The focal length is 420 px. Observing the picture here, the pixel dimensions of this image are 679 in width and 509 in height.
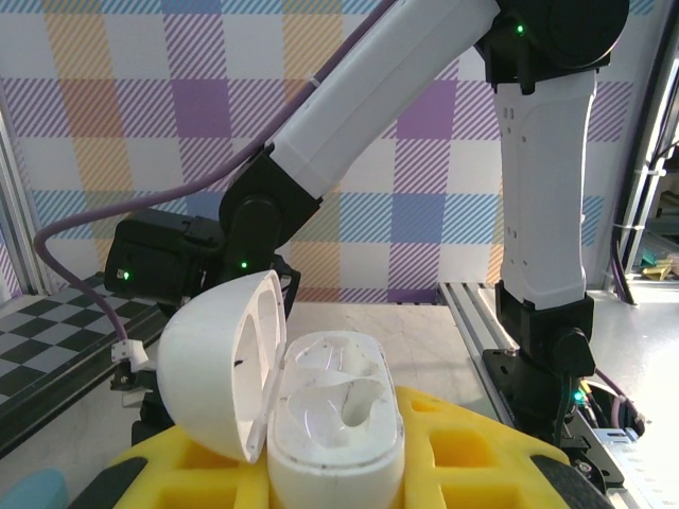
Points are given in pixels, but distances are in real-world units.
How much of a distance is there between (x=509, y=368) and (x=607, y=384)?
110 millimetres

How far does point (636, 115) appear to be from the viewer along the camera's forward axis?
634mm

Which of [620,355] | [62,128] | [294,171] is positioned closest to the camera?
[294,171]

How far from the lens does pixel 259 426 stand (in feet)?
0.20

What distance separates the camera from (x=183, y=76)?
2.092ft

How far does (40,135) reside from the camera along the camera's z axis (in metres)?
0.67

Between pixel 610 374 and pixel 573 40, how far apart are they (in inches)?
16.69

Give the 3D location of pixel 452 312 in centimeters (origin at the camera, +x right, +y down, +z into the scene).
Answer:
(18.7, 8.9, 65.3)

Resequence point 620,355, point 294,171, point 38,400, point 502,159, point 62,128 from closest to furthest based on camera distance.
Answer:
point 294,171 → point 502,159 → point 38,400 → point 620,355 → point 62,128

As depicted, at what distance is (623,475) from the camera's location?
0.37m

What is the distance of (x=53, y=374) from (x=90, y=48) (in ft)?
1.59

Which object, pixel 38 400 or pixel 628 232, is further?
pixel 628 232

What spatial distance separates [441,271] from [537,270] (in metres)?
0.39

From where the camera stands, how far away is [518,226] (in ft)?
1.18

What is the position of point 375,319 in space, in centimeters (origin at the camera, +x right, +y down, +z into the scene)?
(6.3, 9.6, 63.0)

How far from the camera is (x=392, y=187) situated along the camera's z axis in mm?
691

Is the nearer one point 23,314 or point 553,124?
point 553,124

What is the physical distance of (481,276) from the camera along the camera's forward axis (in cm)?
74.6

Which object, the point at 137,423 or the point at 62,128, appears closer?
the point at 137,423

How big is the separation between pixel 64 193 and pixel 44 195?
37 millimetres

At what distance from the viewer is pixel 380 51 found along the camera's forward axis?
10.74 inches

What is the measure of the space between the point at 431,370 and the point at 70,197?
654 mm

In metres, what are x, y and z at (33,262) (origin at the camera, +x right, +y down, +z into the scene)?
(-0.535, 0.012, 0.735)
